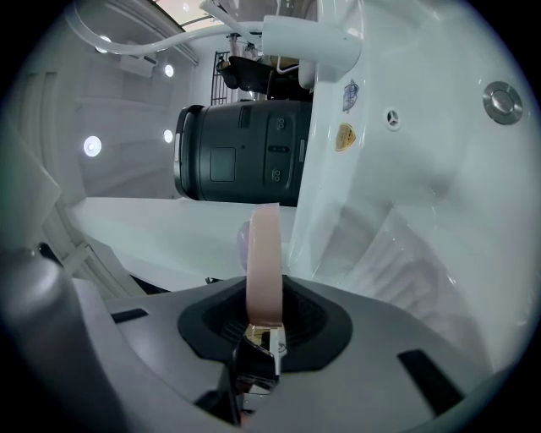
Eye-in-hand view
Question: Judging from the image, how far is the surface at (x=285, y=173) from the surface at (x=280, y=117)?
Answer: About 26.4 cm.

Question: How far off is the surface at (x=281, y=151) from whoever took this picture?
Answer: About 52.5 cm.

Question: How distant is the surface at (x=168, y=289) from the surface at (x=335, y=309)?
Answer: About 168.4 cm.

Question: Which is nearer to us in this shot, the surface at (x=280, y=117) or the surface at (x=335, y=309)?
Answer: The surface at (x=335, y=309).

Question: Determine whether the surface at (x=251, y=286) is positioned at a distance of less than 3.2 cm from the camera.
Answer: No.

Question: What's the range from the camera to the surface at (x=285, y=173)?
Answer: About 55.1 cm.

